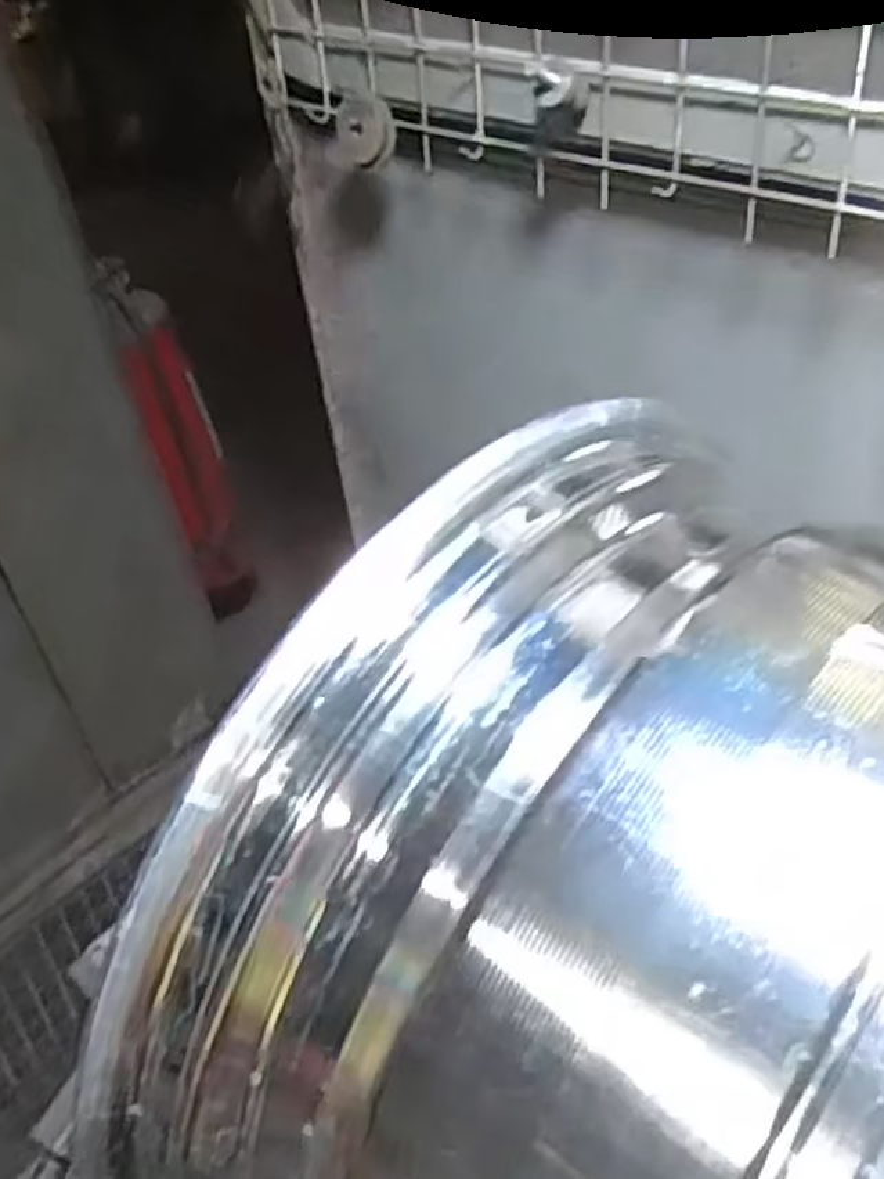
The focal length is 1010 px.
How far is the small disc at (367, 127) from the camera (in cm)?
78.1
